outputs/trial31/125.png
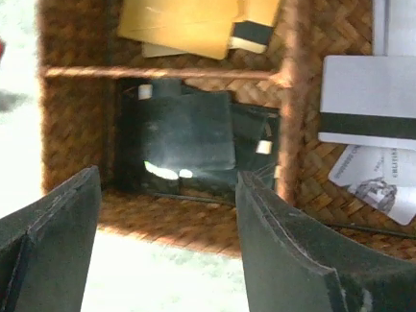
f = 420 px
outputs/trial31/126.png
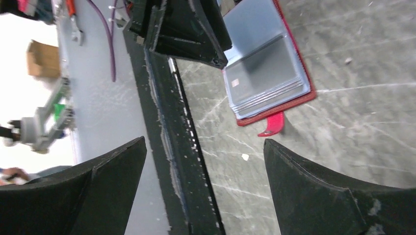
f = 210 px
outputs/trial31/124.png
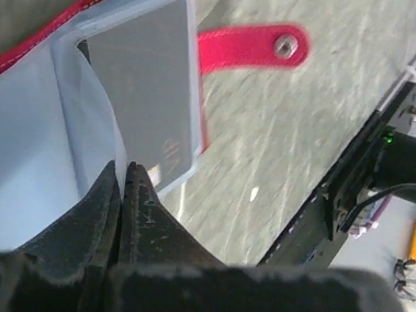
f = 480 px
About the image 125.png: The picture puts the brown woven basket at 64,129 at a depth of 10.8in.
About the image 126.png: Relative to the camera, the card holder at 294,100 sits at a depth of 9.5in.
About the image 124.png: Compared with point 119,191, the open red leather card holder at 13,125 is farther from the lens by 1.3in.
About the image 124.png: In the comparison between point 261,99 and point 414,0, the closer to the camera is point 261,99.
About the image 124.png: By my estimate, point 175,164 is 8.6in from the camera.
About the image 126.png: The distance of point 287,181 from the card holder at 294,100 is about 6.2in.
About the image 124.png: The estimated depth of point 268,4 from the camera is 10.5in.
